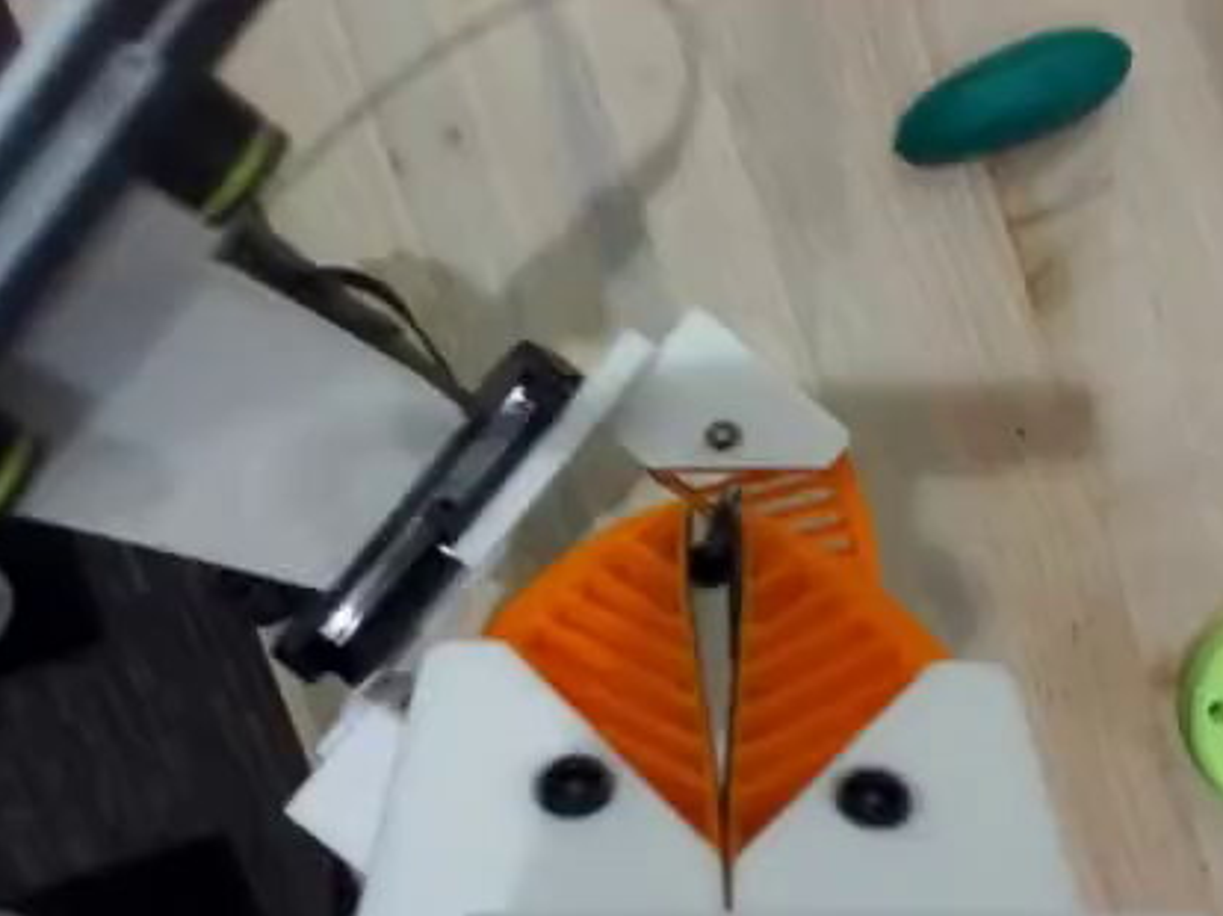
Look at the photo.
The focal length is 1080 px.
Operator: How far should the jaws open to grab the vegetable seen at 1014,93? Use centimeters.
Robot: 3.5 centimeters
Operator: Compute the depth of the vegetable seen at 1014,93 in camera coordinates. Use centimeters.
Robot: 40.1 centimeters
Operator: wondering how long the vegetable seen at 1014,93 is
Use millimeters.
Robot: 93 millimeters
